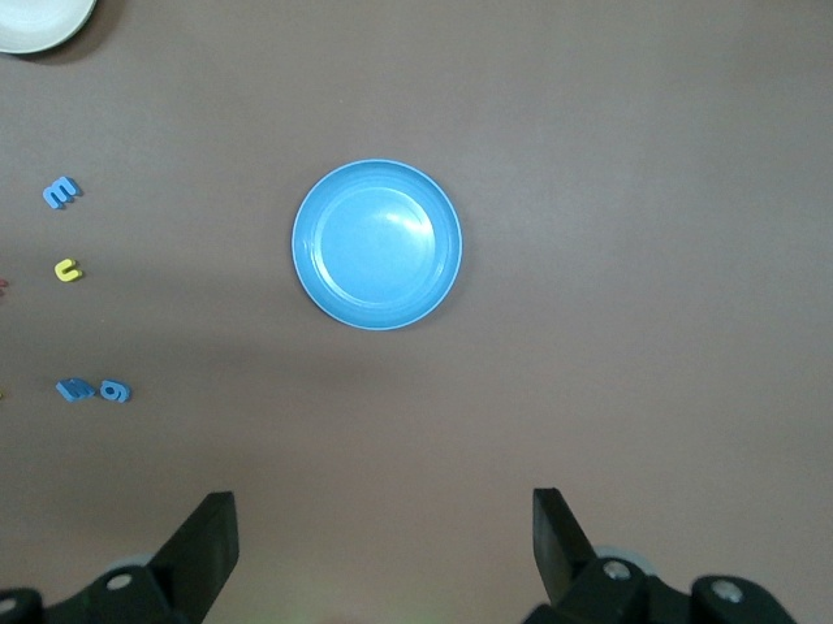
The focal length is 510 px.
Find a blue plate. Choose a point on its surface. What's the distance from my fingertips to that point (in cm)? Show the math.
Where the fingertips would meet: pixel (386, 497), depth ≈ 16.4 cm
Blue plate: pixel (378, 239), depth ≈ 60.2 cm
Forward = object depth - fingertip depth = 60.2 - 16.4 = 43.8 cm
Right of the fingertips ≈ -3.8 cm
Down from the fingertips ≈ -14.8 cm
Total distance = sqrt(forward^2 + right^2 + down^2) = sqrt(43.8^2 + (-3.8)^2 + (-14.8)^2) = 46.4 cm
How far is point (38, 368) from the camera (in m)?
0.627
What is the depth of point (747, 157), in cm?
59.5
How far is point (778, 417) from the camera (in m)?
0.643
